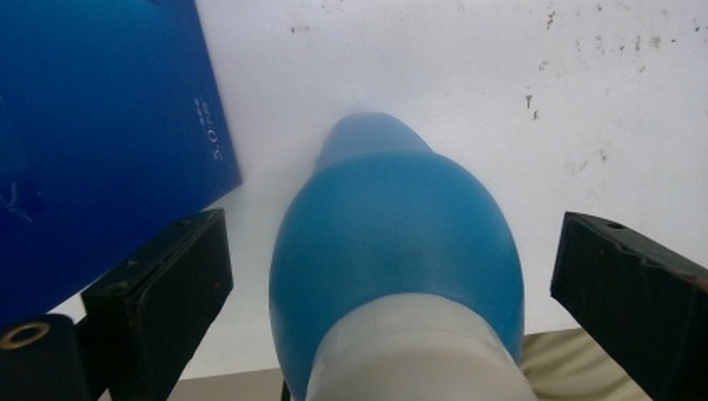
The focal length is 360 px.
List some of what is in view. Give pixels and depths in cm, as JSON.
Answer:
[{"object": "blue box", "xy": [102, 126], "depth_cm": 11.2}, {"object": "bottle", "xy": [393, 243], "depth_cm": 6.0}]

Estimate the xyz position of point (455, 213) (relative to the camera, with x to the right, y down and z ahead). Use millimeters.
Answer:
(18, 2, 64)

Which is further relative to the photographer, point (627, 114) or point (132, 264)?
point (627, 114)

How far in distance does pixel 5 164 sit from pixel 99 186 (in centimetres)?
2.7

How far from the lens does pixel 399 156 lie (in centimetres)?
7.2

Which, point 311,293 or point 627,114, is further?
point 627,114

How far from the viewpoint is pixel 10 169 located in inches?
3.18

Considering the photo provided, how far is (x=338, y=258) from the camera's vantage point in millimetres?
62

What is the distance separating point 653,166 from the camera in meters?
0.23

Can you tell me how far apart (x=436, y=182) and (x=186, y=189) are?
0.13 meters

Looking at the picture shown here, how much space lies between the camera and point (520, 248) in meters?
0.24

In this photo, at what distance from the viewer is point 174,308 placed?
70mm

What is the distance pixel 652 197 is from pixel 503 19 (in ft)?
0.49

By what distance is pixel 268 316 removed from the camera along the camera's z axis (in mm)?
254

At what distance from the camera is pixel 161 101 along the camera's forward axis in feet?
0.48

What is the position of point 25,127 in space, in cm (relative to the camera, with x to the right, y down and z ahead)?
(-7.8, -1.8, 8.6)

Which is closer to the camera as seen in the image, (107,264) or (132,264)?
(132,264)

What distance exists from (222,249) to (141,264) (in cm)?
2.7
